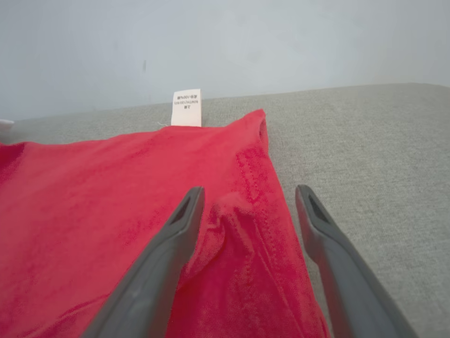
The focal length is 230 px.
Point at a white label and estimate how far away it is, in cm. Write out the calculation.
Location: (187, 98)
Endpoints: (172, 107), (201, 107)
Span in the image = 201 - 172 = 29 px
Real span ~ 2.4 cm
Distance = focal length * real span / span in the image = 230 * 2.4 / 29 = 19.0 cm
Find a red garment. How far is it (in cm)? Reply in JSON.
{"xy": [101, 200], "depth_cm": 14.4}
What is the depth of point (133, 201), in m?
0.143
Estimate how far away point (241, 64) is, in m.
0.411
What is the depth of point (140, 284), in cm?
6.3
